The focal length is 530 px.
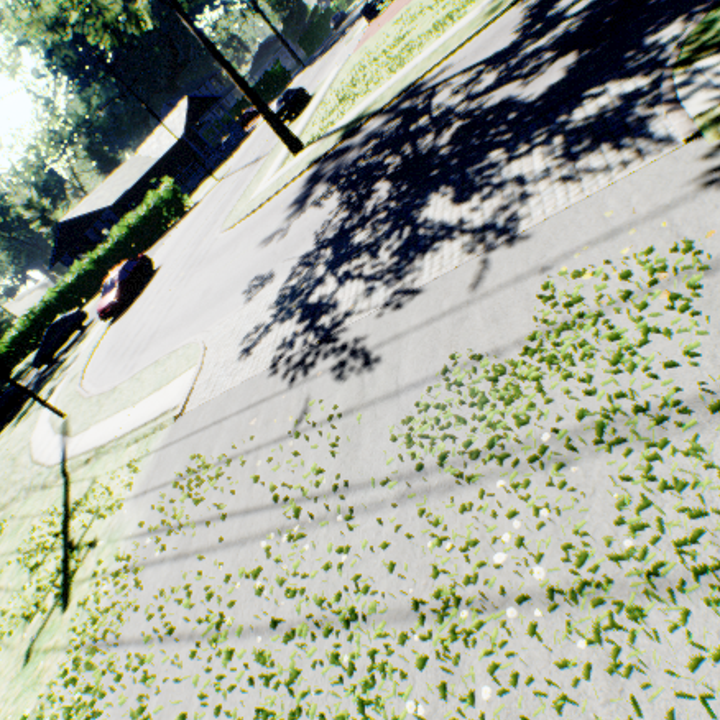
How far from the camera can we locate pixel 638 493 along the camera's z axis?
12.6ft

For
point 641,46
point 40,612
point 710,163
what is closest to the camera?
point 710,163

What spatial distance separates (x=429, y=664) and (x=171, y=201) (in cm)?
4369

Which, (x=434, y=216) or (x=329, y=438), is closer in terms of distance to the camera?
(x=329, y=438)

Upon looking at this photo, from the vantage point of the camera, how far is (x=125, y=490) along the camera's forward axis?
10517mm

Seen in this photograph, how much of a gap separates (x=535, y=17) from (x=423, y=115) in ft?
11.6

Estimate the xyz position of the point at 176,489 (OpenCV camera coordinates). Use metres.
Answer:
(-3.16, 2.20, 8.98)

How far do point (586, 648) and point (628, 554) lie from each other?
2.17ft

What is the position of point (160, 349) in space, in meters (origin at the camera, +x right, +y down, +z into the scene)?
(-6.47, -0.37, 16.71)

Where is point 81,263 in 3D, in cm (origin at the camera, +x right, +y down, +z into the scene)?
(-2620, -909, 4813)

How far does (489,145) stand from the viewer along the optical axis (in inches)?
382

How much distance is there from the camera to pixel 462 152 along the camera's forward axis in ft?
34.0

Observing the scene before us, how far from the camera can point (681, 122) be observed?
20.4ft

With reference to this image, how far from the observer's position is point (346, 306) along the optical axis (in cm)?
922

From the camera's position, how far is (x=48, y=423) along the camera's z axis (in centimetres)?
2075

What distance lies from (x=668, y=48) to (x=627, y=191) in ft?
10.7

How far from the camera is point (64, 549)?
1060cm

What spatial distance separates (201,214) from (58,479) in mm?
24001

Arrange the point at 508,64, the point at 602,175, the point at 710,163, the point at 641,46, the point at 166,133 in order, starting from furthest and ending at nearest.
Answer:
the point at 166,133, the point at 508,64, the point at 641,46, the point at 602,175, the point at 710,163

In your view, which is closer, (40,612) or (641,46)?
(641,46)

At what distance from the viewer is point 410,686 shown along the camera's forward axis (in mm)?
3961

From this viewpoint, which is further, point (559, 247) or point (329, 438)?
point (329, 438)

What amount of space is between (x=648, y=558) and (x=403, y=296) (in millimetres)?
5286
